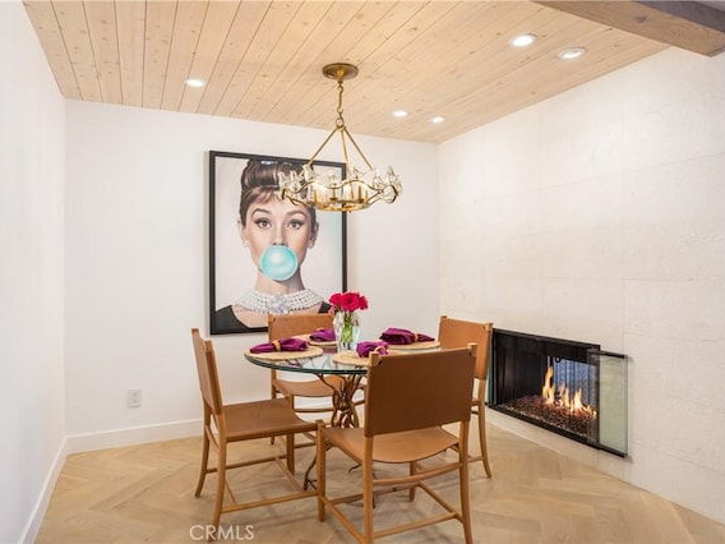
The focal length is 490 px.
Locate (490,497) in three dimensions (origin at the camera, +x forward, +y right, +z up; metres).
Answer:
(2.70, 0.70, -1.23)

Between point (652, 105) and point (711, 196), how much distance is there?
63 cm

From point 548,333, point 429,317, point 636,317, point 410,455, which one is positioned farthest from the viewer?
point 429,317

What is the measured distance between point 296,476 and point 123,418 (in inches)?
55.7

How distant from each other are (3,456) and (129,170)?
2236mm

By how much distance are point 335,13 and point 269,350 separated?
1704 mm

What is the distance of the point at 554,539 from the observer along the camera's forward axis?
2272 millimetres

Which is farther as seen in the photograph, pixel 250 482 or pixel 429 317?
pixel 429 317

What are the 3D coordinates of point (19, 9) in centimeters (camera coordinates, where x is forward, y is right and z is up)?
(206, -146, 111)

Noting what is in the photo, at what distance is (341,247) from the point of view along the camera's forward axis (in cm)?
415

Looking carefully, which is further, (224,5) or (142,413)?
(142,413)

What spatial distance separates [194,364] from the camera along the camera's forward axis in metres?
3.68

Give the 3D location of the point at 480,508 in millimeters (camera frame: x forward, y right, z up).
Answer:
(2566, 612, -1228)

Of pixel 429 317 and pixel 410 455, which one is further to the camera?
pixel 429 317

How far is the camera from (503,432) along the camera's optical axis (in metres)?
3.79

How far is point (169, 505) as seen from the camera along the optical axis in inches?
101

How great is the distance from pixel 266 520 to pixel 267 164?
2558 mm

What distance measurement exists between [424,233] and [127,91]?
2.66 metres

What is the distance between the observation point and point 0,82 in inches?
71.0

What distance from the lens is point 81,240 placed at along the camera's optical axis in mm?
3355

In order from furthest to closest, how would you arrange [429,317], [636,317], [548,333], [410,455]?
1. [429,317]
2. [548,333]
3. [636,317]
4. [410,455]

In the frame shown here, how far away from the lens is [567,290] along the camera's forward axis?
329 centimetres

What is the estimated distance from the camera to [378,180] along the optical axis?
2787 mm
